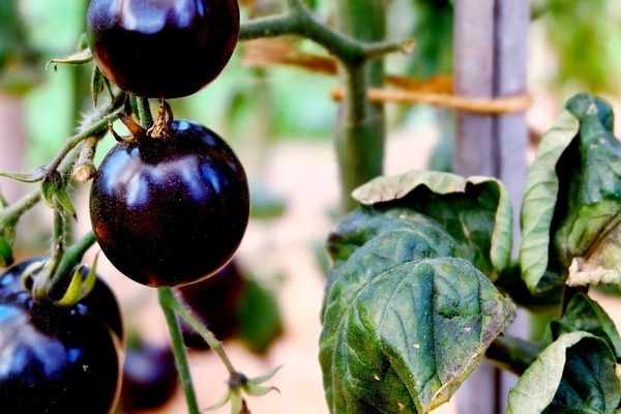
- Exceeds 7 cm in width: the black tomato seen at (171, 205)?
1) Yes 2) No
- 2
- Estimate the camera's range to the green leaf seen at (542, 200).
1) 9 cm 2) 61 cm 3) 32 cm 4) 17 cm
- 3
